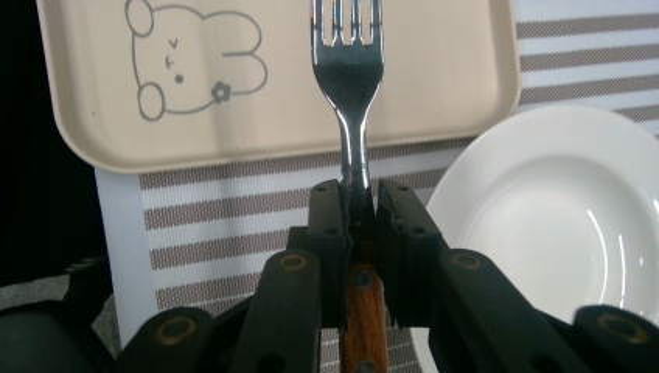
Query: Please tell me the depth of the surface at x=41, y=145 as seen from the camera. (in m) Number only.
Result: 0.200
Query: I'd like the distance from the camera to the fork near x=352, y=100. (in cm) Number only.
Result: 9.7
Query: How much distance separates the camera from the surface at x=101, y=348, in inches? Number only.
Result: 7.2
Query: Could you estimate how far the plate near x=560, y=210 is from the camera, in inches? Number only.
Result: 9.0
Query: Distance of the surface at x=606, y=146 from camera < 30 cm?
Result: Yep.
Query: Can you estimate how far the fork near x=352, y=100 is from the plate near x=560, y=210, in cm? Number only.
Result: 20.5
